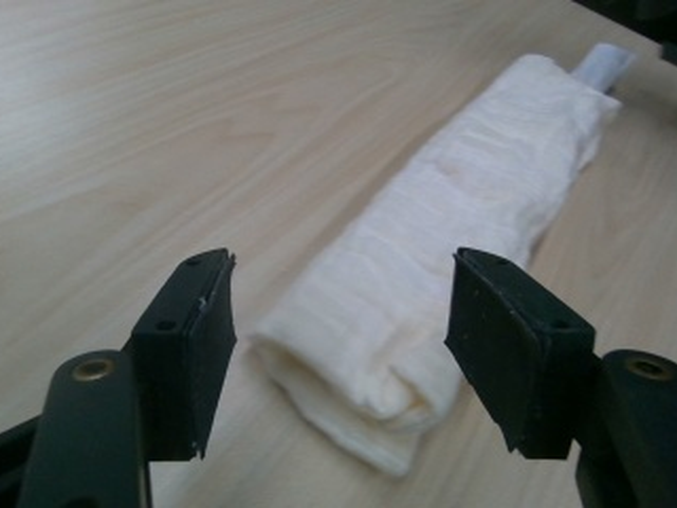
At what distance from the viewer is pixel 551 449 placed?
76 millimetres

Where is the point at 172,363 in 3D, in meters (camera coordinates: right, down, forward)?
(-0.025, 0.017, 0.068)

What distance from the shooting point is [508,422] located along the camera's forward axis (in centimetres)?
7.9

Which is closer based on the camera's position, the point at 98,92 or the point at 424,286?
the point at 424,286

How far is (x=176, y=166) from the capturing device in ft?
0.68

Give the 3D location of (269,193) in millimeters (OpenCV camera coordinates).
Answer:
(-32, -28, 212)

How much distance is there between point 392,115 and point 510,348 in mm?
222

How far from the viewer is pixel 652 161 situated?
1.080 ft

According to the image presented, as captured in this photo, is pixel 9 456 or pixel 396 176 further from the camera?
pixel 396 176

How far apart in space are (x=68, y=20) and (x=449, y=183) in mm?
233

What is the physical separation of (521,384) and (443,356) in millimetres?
91

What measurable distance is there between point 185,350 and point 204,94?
207mm

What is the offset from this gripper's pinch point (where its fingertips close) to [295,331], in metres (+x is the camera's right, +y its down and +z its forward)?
(-0.014, 0.019, 0.041)

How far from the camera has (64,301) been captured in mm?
153

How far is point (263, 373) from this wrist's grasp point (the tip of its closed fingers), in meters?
0.06

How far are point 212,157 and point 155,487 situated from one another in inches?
5.66

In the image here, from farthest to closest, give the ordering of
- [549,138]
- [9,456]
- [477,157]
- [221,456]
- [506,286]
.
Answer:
[549,138] → [477,157] → [221,456] → [506,286] → [9,456]

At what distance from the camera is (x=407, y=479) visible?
0.15 meters

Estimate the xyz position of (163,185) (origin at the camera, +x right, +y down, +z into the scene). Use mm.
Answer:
(-77, -30, 197)

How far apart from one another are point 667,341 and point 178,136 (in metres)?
0.25

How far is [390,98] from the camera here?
289 millimetres

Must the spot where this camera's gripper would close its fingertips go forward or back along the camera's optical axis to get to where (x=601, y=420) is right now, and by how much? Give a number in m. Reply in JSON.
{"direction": "back", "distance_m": 0.047}

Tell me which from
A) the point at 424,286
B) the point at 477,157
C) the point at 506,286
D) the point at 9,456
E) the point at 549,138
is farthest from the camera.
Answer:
the point at 549,138

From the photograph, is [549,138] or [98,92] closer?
[98,92]

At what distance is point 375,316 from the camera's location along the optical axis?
0.17 m

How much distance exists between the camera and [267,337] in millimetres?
153

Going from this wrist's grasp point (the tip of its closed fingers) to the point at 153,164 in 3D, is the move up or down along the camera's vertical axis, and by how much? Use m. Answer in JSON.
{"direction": "up", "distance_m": 0.049}
